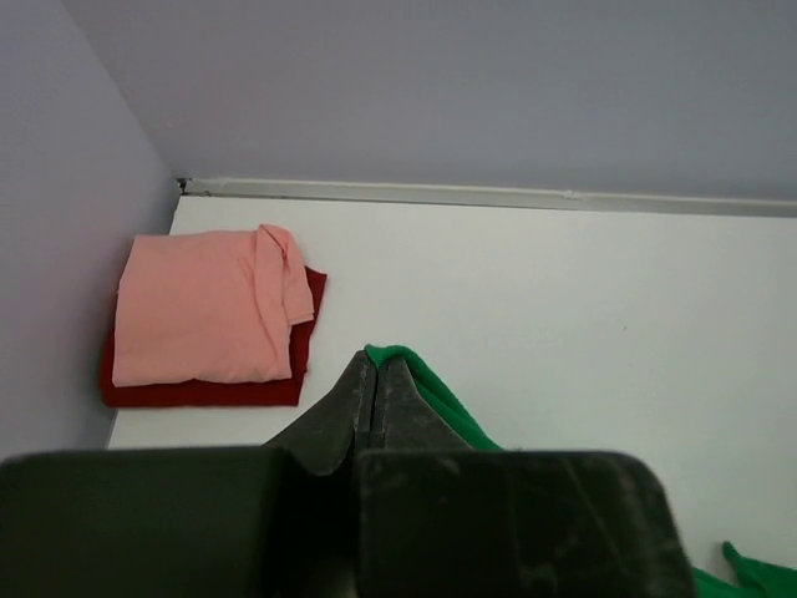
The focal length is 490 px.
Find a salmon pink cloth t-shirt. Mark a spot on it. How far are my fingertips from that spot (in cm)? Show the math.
Where the fingertips would meet: pixel (382, 359), depth: about 14.9 cm
Salmon pink cloth t-shirt: pixel (212, 302), depth: about 60.1 cm
Forward = object depth - fingertip depth = 60.1 - 14.9 = 45.2 cm
Right of the fingertips: about -22.9 cm
Down from the fingertips: about -2.1 cm
Distance = sqrt(forward^2 + right^2 + down^2) = sqrt(45.2^2 + (-22.9)^2 + (-2.1)^2) = 50.7 cm
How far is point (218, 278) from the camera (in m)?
0.615
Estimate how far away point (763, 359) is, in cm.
62.3
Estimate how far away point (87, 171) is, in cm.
57.0
